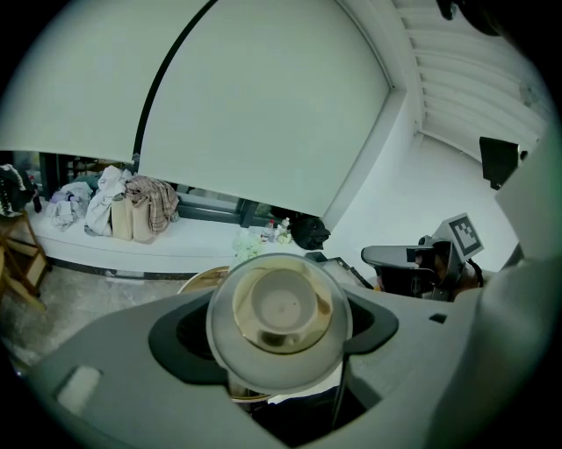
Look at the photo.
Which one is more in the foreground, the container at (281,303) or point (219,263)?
The container at (281,303) sits closer.
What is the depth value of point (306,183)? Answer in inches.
About 45.8 in.
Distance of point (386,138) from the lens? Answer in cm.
106.2 cm from the camera.
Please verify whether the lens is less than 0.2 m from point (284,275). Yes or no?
Yes.
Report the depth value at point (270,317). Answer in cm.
Around 7.9 cm.
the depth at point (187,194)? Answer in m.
Approximately 1.051 m.
